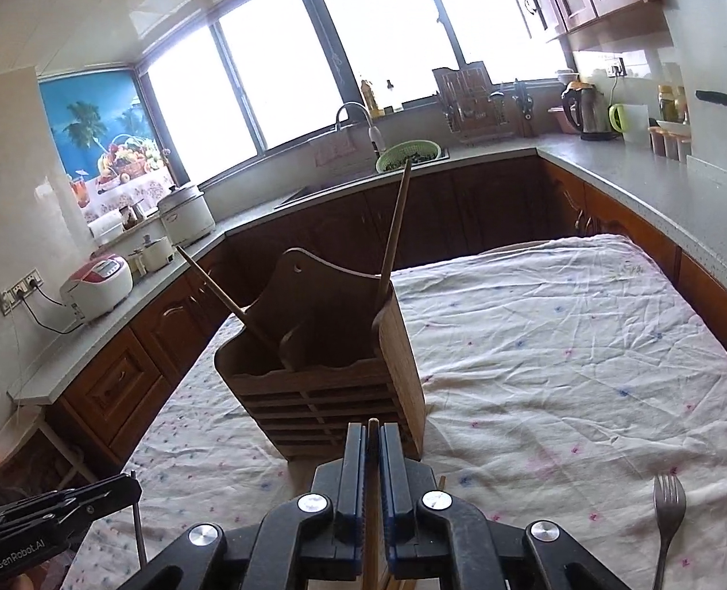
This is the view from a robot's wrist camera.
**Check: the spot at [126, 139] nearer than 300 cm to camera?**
yes

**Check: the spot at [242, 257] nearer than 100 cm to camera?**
no

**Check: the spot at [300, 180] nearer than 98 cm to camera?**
no

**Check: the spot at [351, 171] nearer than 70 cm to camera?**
no

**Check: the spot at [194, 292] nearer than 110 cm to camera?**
no

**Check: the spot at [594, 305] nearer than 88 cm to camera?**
yes

